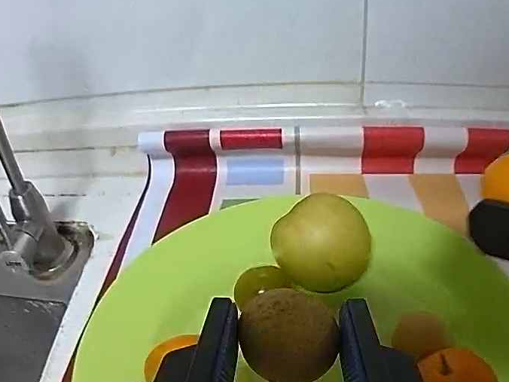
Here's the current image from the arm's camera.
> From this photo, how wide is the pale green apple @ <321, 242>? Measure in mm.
Probably around 49 mm.
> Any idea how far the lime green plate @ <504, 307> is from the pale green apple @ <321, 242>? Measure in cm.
Around 10.0 cm, point to point.
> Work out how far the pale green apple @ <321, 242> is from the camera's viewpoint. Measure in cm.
Roughly 21.9 cm from the viewpoint.
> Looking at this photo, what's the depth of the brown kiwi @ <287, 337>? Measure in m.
About 0.109 m from the camera.
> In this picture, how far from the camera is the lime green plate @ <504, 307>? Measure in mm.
It's about 211 mm away.
